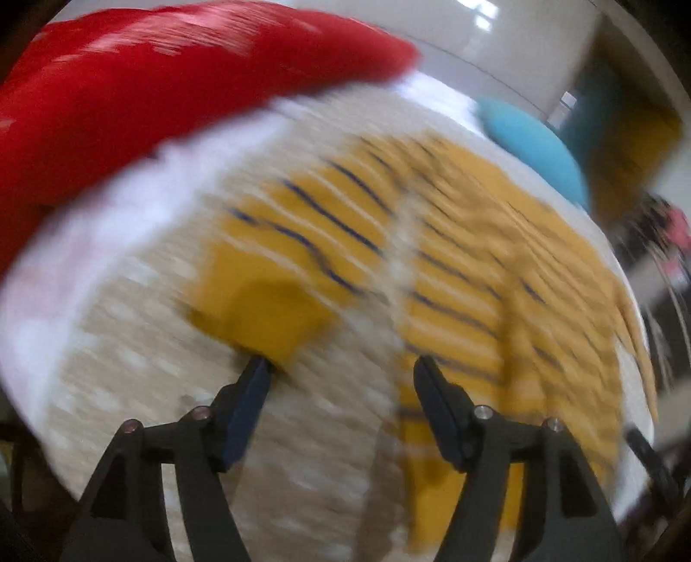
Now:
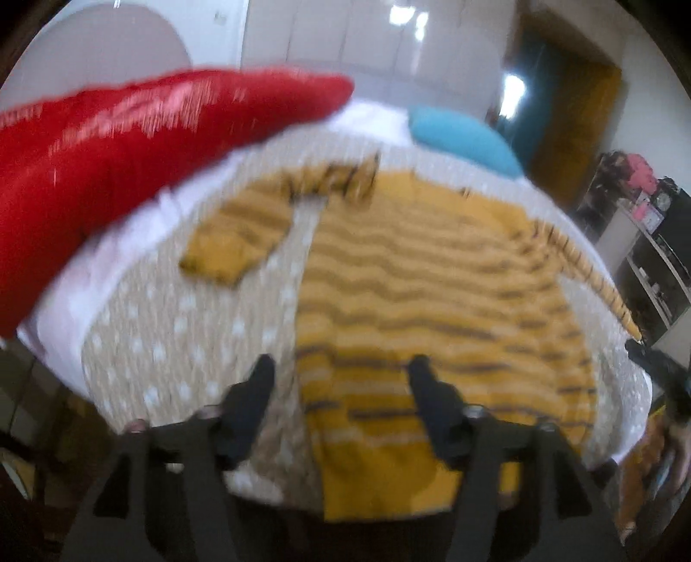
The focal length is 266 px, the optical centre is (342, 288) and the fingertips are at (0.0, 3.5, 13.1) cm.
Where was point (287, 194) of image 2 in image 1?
[374, 175]
